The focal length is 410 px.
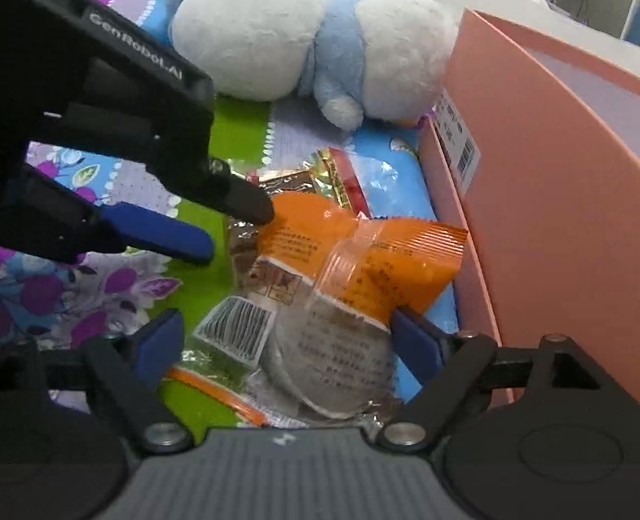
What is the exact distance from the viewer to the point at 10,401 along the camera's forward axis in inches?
2.12

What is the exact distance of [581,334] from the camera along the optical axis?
0.104 meters

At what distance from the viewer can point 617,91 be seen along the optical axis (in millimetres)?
248

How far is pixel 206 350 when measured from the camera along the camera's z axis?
0.512 ft

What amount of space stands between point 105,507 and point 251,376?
11.1 cm

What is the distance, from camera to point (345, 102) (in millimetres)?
292

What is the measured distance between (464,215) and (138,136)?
160 millimetres

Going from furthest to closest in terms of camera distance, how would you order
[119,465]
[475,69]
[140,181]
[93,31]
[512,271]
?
[140,181] → [475,69] → [512,271] → [93,31] → [119,465]

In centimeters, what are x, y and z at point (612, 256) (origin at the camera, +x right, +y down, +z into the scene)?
(8.3, 0.1, 9.4)

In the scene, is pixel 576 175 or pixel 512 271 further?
pixel 512 271

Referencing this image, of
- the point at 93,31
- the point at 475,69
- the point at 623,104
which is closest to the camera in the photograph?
the point at 93,31

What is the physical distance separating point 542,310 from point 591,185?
4.6cm

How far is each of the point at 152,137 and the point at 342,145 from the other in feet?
0.599

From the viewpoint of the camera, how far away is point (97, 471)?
0.045 meters

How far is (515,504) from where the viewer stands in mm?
43

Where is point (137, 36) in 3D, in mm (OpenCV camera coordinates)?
(-54, -67, 101)

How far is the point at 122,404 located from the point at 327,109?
0.905 ft

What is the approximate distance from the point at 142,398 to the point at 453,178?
20.6 cm

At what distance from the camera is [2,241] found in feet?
0.449

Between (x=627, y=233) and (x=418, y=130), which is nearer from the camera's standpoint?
(x=627, y=233)

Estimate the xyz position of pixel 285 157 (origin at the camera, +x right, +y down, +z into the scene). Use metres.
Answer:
(-0.023, -0.069, 0.268)

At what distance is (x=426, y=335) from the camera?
0.111 m

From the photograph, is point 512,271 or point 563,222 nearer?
point 563,222
